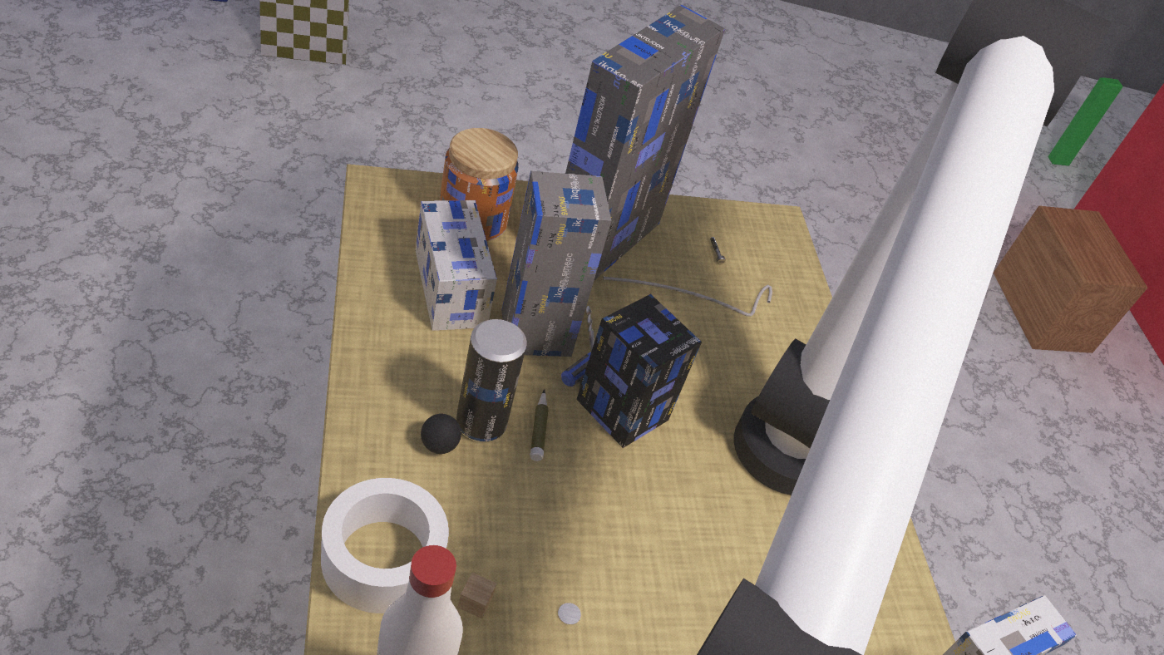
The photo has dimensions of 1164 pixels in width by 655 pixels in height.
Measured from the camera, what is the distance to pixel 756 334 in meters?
1.237

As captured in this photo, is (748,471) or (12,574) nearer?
(748,471)

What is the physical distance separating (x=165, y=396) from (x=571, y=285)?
1.006m

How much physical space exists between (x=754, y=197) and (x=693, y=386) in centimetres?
140.7

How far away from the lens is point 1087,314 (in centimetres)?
223.3

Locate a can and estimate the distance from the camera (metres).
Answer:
(490, 379), 0.974 metres

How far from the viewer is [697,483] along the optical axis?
107.0 cm

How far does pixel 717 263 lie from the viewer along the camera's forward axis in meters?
1.311

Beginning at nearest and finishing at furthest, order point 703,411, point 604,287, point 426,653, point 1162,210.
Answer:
point 426,653
point 703,411
point 604,287
point 1162,210

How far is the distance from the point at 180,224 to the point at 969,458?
1.631 metres

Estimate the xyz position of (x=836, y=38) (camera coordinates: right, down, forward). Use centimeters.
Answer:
(76.3, -86.5, 309.8)

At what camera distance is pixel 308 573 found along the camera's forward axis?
160.4 cm

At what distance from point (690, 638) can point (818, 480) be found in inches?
15.59

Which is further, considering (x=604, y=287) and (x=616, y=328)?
(x=604, y=287)

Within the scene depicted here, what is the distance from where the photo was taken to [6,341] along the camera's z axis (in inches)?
70.17

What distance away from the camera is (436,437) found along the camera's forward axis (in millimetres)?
1003

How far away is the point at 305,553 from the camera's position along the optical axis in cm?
162.6

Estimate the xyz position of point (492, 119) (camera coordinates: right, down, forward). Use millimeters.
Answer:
(-215, -501, 2487)
